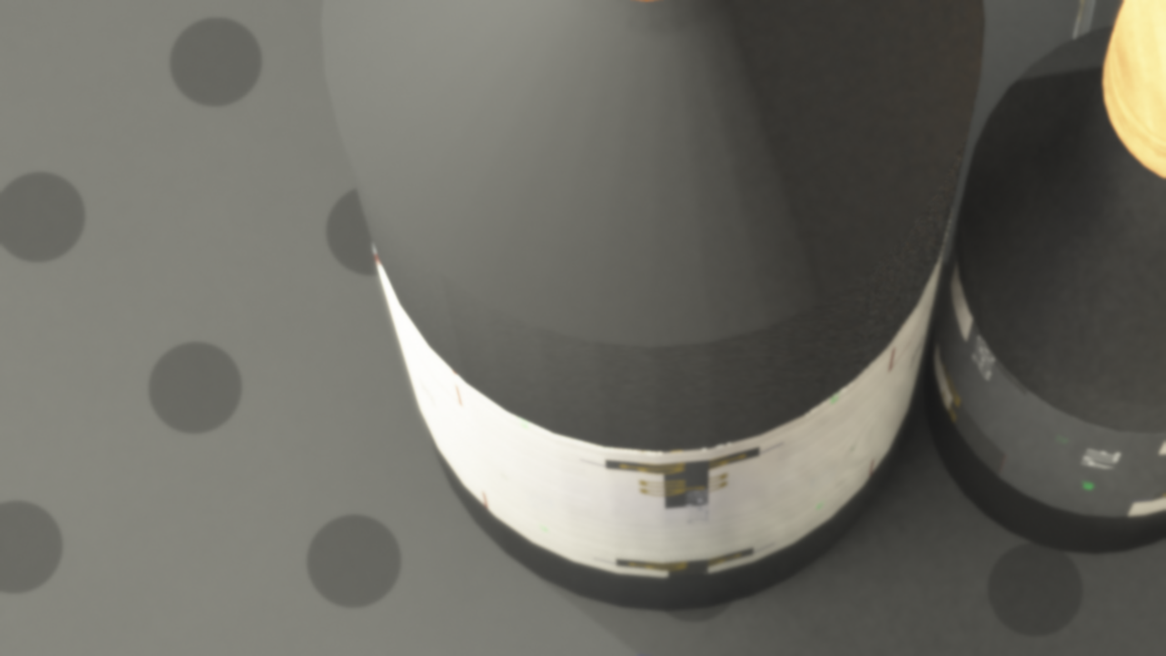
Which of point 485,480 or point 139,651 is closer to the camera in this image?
point 485,480

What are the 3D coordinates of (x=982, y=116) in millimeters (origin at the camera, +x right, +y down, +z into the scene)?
(72, -38, 884)

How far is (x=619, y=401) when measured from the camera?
26.72 inches

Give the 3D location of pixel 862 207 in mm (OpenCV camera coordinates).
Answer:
(36, -16, 633)

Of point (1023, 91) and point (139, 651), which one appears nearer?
point (1023, 91)

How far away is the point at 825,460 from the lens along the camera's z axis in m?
0.77

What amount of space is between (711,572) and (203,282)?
0.379 feet

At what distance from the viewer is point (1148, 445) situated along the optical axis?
0.76m

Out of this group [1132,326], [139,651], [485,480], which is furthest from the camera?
[139,651]

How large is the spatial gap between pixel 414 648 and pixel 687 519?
0.352 ft

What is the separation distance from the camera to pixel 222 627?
0.87 metres

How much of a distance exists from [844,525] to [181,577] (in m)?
0.12

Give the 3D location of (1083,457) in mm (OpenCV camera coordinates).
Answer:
(80, 21, 781)

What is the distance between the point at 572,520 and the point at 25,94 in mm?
160

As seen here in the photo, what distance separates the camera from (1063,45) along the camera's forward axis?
2.434 ft

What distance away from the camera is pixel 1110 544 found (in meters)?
0.86

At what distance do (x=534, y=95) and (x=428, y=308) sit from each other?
79 mm

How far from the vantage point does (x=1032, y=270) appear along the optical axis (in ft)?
2.36

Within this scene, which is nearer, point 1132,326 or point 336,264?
point 1132,326

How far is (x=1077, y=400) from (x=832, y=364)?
6.6 centimetres

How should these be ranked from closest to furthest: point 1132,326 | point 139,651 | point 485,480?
point 1132,326, point 485,480, point 139,651

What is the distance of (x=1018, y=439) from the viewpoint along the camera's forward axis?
0.79 metres

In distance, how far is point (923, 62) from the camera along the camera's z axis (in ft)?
2.07
